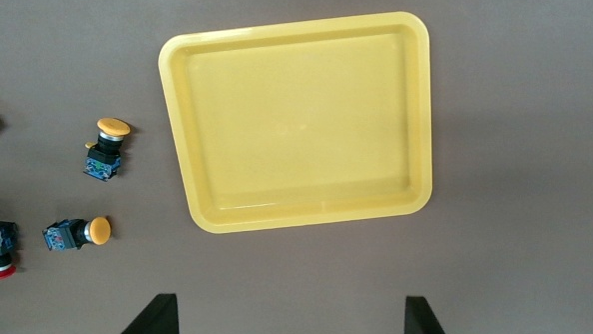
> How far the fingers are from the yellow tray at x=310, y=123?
About 378 mm from the yellow tray at x=310, y=123.
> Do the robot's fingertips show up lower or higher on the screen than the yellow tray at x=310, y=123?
In the picture, the robot's fingertips appear lower than the yellow tray at x=310, y=123.
